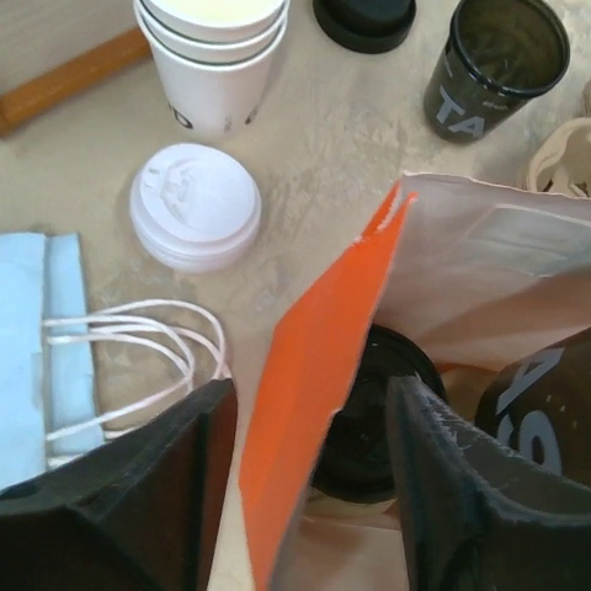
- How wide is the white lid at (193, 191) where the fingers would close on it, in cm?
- Roughly 8.6 cm.
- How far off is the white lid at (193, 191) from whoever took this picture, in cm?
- Somewhere near 36.3 cm.
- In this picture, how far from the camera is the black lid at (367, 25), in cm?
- Looks like 43.3 cm.
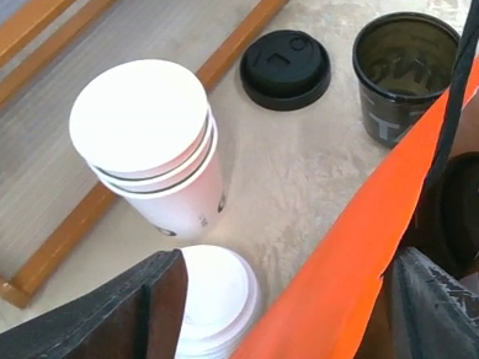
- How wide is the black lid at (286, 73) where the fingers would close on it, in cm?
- Roughly 8.6 cm.
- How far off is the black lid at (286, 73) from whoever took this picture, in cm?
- Somewhere near 50.0 cm.
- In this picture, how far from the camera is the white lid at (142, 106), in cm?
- Looks like 34.2 cm.
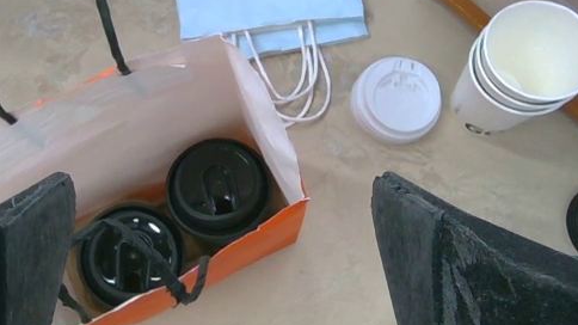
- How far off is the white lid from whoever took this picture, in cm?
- Somewhere near 52.9 cm.
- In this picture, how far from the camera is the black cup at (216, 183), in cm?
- Looks like 42.5 cm.
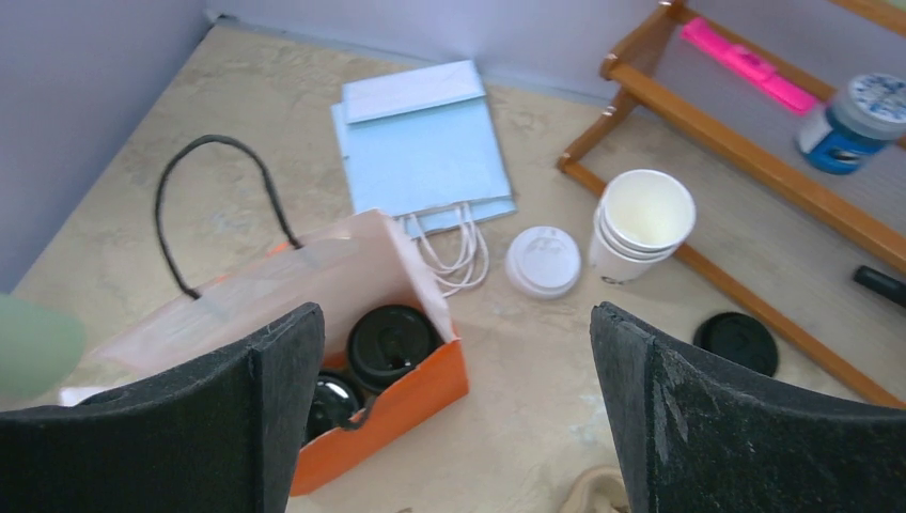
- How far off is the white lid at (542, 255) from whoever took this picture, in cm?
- Somewhere near 55.9 cm.
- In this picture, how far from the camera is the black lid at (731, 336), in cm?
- Looks like 51.3 cm.
